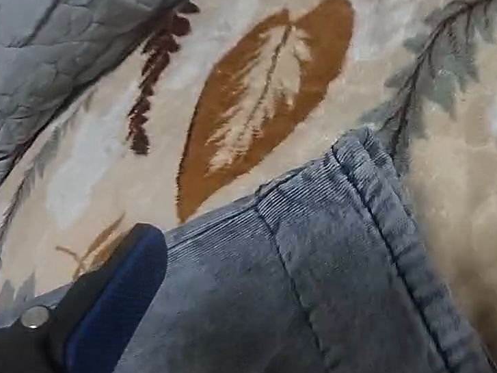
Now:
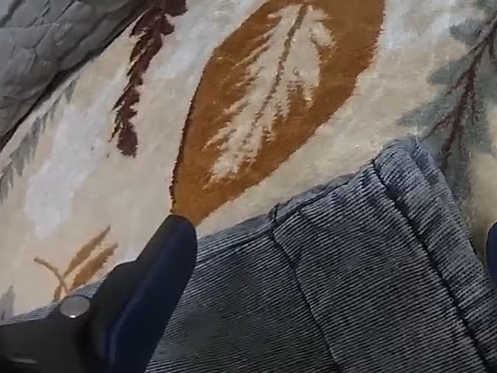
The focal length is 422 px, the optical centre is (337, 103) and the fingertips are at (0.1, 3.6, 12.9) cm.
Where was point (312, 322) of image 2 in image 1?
[287, 276]
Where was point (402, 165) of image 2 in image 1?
[352, 148]
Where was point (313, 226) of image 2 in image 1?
[288, 199]
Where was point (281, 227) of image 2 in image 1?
[263, 201]
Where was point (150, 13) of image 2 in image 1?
[158, 33]
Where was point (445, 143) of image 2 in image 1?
[394, 134]
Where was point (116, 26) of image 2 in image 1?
[128, 45]
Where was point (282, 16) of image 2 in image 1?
[271, 35]
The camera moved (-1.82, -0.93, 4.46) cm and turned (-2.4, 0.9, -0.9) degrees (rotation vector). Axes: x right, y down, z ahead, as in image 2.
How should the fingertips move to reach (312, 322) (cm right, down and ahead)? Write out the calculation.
Same point in image 1: (287, 276)
Lens distortion: too large to triangulate
Depth ≈ 14.2 cm
Right of the camera ≈ -0.9 cm
Down from the camera ≈ 8.1 cm
From the fingertips = (right, down, depth) - fingertips = (-0.9, 8.1, 14.2) - (0.1, 3.6, 12.9) = (-1.0, 4.5, 1.3) cm
If I closed now, would that point be between the fingertips? no
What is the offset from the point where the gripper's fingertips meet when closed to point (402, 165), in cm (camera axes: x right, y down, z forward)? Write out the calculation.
Same point in image 1: (352, 148)
Lens distortion: small
Corrected for the turn = (352, 148) rotated by (2.4, -0.9, 0.9) degrees = (345, 130)
Parallax in x = 345 - 402 = -57 px
Pixels from centre = 345 - 337 = 8 px
Depth = (focal length * move right - pixels from centre * move ahead) / parallax = (422 * (-1.82) - 8 * 4.46) / (-57) = (-768.04 - 35.68) / (-57) = -803.72 / (-57) = 14.1 cm
Right of the camera = (x - centre x) * depth / focal length = (402 - 337) * 14.1 / 422 = 2.2 cm
Down from the camera = (y - centre y) * depth / focal length = (165 - 103) * 14.1 / 422 = 2.1 cm
From the fingertips = (right, down, depth) - fingertips = (2.2, 2.1, 14.1) - (0.1, 3.6, 12.9) = (2.1, -1.5, 1.2) cm
If I closed now, would that point be between the fingertips? no
